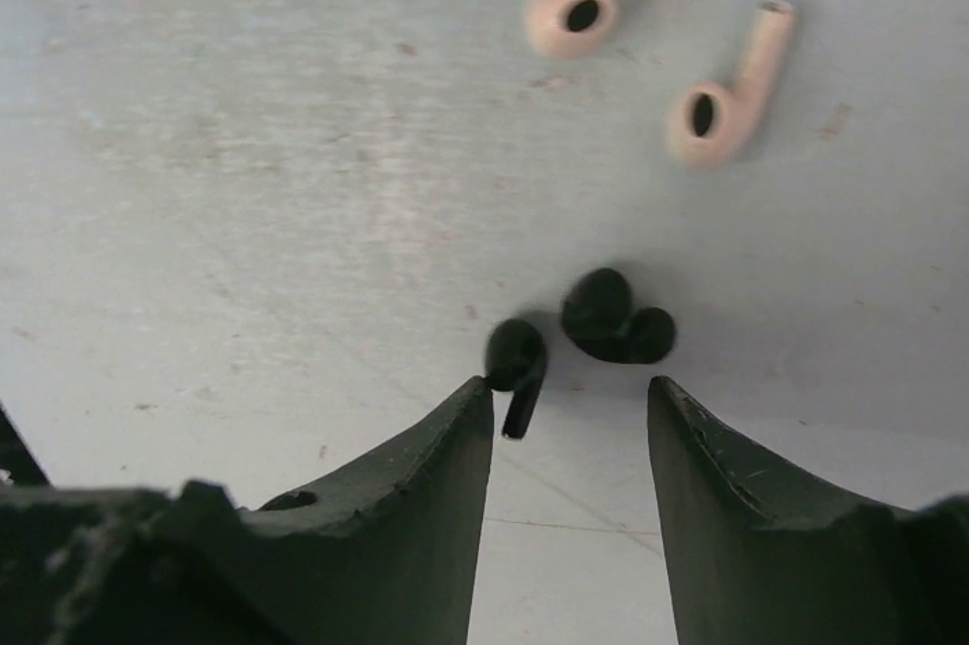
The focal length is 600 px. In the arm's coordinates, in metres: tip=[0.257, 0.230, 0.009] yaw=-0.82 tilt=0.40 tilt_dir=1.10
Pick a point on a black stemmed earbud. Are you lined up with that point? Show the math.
Black stemmed earbud: pixel (517, 360)
Where the gripper would land: (569, 377)
Offset right in the image ≈ -0.012 m
Offset up in the image ≈ 0.010 m
Image right, in the arm's axes = (cos(yaw), sin(yaw)) = (cos(-0.82), sin(-0.82)) = (0.682, -0.731)
Image up, in the arm's axes = (-sin(yaw), cos(yaw)) = (0.731, 0.682)
Move = offset right × image right + offset up × image up = -0.012 × (0.682, -0.731) + 0.010 × (0.731, 0.682) = (-0.001, 0.016) m
Target = tip + move = (0.257, 0.230) + (-0.001, 0.016) = (0.256, 0.246) m
Distance to move = √((-0.001)² + 0.016²) = 0.016 m
Lined up (within 0.02 m)? 0.016 < 0.02, so yes
